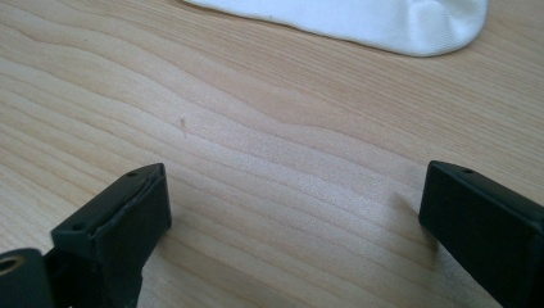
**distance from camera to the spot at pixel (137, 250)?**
approx. 6.8 centimeters

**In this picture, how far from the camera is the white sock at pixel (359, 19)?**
approx. 14.3 centimeters

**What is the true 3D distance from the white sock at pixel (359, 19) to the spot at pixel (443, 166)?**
approx. 9.7 centimeters

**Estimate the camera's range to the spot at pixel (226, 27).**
approx. 14.3 centimeters

